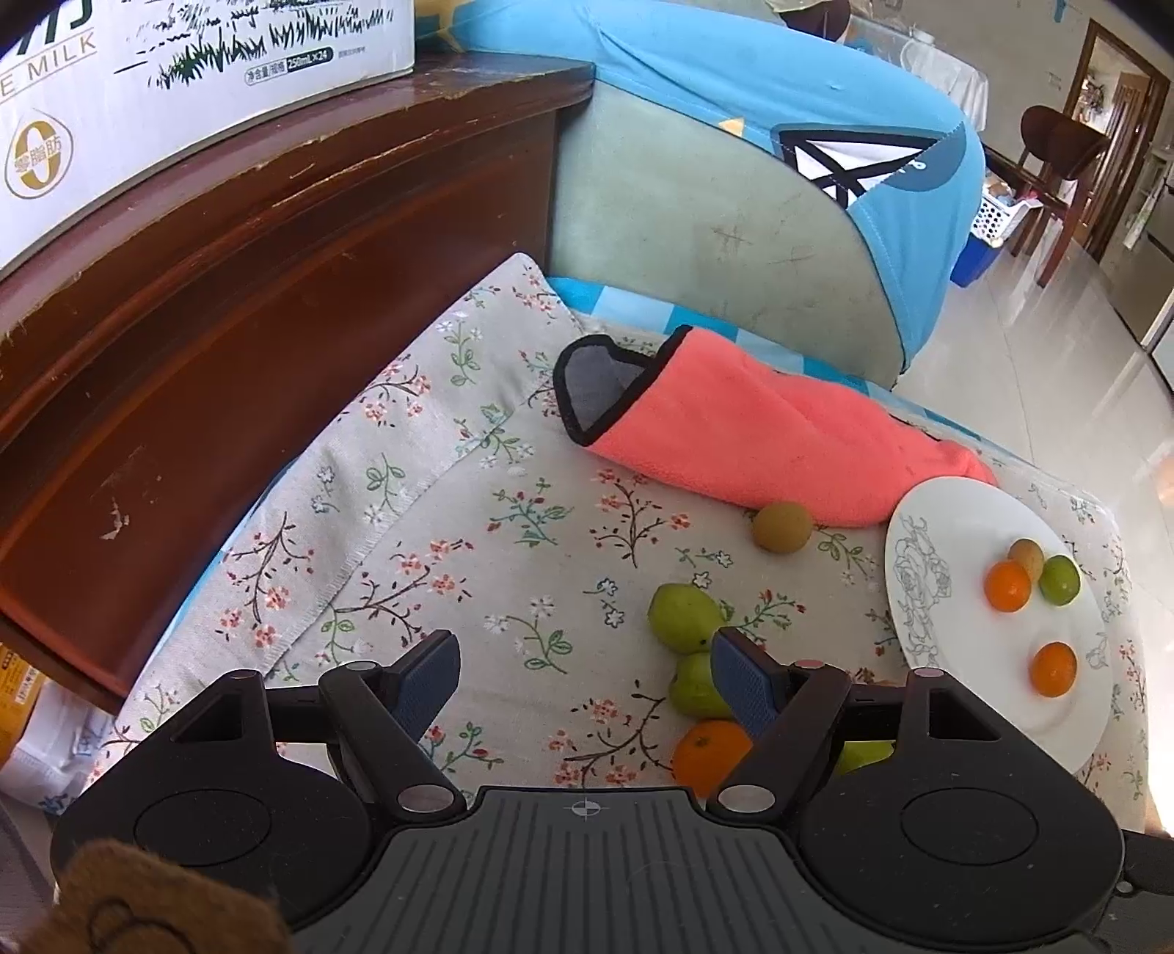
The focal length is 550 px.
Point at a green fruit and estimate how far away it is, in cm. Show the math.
Position in the image: (682, 614)
Endpoints: (665, 645), (701, 590)
Size in pixels = sqrt((701 - 665)**2 + (645 - 590)**2) = 66 px
Actual size ~ 2.8 cm
Distance = focal length * actual size / size in pixels = 550 * 2.8 / 66 = 23.3 cm
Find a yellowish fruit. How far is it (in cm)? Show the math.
Position in the image: (780, 528)
Endpoints: (782, 502), (782, 553)
Size in pixels = 553 - 502 = 51 px
Actual size ~ 2.6 cm
Distance = focal length * actual size / size in pixels = 550 * 2.6 / 51 = 28.0 cm
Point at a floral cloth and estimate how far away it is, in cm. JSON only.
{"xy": [446, 505], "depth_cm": 27.3}
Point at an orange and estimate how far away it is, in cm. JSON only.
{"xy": [1009, 584], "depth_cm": 24.6}
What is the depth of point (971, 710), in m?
0.071
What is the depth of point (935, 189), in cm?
26.6
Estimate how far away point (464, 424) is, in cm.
29.3
